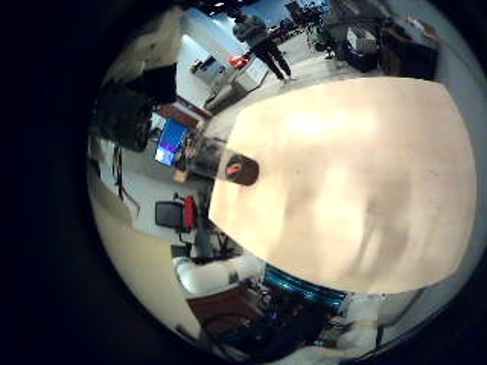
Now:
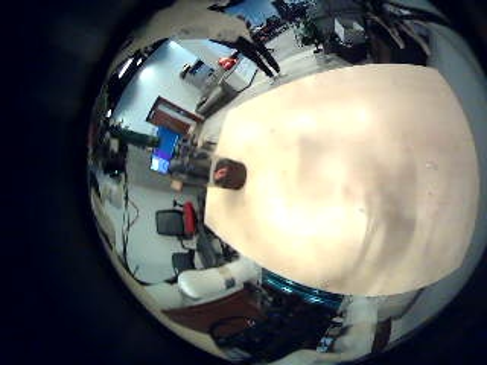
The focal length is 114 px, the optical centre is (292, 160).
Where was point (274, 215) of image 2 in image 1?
[282, 212]
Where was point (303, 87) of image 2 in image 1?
[316, 94]
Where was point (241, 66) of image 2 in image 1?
[252, 66]
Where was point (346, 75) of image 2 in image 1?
[356, 84]
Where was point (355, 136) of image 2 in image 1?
[362, 143]
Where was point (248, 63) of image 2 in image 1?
[260, 64]
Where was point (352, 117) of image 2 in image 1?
[361, 126]
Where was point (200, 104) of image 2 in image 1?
[208, 100]
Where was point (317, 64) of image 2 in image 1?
[328, 70]
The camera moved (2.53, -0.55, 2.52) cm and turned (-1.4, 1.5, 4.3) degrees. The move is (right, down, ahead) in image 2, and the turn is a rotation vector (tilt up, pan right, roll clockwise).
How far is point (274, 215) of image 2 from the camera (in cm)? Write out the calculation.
Match in image 1: (282, 212)
Lens distortion: small
Corrected for the turn = (282, 212) rotated by (1.4, -1.5, -4.3) degrees = (283, 209)
Shift in x = 283 − 274 = 9 px, too small to triangulate
Estimated depth ≈ 33.0 cm
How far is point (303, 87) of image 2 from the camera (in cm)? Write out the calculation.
Match in image 1: (316, 94)
Lens distortion: too large to triangulate
Estimated depth ≈ 42.0 cm
